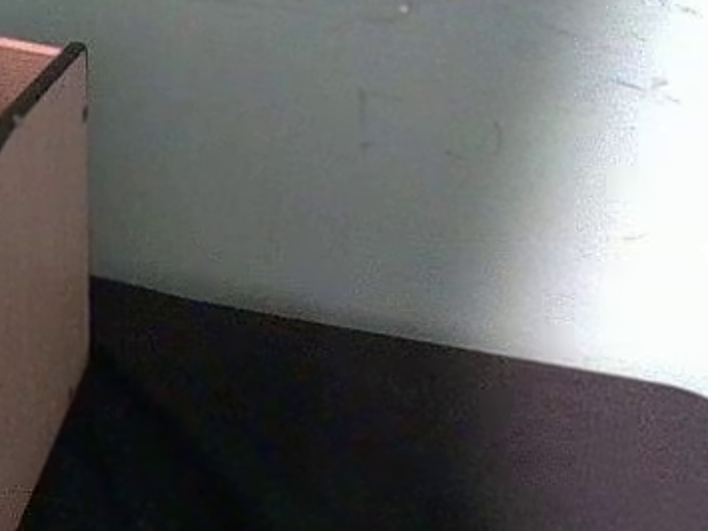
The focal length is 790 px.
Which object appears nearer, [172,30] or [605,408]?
[172,30]

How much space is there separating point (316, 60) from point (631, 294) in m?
0.192

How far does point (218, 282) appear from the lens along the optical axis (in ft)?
1.320

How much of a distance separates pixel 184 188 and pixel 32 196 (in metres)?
0.137

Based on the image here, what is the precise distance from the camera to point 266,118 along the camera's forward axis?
1.173ft

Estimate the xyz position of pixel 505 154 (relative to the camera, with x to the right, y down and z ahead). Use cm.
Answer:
(6.9, -5.0, 36.0)

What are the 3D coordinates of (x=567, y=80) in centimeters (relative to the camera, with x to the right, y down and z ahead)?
(9.2, -7.9, 34.1)

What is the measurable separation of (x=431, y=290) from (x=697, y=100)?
149mm

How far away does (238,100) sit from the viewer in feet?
1.162

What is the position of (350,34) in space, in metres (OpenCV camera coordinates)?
(-0.001, -0.096, 0.337)

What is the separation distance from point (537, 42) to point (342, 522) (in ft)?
0.694

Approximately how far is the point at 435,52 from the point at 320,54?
4.9 centimetres

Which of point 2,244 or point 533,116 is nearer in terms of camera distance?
point 2,244

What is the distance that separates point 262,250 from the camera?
392 mm

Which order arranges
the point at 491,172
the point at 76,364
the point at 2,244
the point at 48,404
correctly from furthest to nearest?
the point at 491,172
the point at 76,364
the point at 48,404
the point at 2,244

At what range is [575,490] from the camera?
0.325 m

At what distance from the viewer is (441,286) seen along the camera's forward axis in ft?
1.300

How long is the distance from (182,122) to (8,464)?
0.171 metres

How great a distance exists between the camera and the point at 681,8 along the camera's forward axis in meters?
0.324

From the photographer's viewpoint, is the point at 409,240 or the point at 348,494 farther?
the point at 409,240

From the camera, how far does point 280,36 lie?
1.112 ft

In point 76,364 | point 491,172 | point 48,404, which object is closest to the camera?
point 48,404

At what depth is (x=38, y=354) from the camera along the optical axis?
0.893 ft
